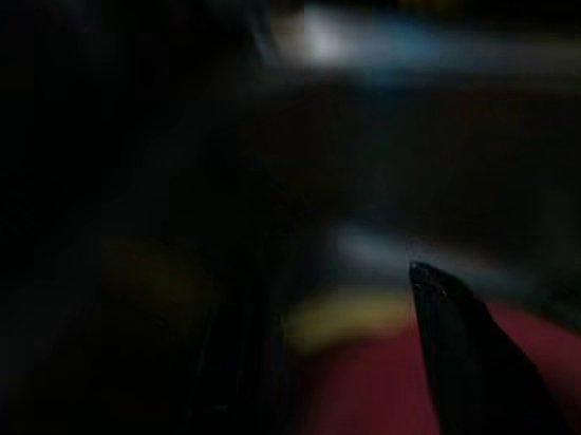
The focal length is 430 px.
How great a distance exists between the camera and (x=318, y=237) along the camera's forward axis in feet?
1.247

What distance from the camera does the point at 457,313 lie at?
8.4cm

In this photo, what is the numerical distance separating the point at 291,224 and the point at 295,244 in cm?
2.0

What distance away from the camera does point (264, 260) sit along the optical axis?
14.67 inches

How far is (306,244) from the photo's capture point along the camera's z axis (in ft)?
1.254

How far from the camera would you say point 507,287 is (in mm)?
334

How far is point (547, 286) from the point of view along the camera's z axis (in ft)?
1.050

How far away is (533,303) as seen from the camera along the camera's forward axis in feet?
1.039

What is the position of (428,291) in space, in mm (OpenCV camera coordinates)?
(31, 17, 96)

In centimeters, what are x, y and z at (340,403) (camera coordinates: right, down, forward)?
(2.9, 10.9, 25.3)

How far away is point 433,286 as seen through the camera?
0.309 feet

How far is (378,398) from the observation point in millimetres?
256

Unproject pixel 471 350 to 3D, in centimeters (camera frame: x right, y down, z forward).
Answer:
(3.3, 2.4, 7.7)
